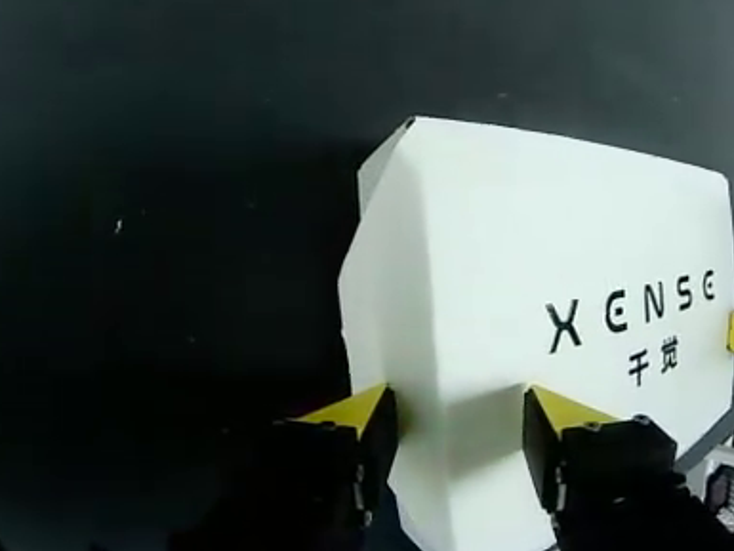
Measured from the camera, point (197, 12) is 11.3 cm away.
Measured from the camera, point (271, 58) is 12.3 cm away.
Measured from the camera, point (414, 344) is 10.4 cm away.
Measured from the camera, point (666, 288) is 13.8 cm away.
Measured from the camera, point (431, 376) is 10.1 cm away.
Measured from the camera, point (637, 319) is 13.1 cm away.
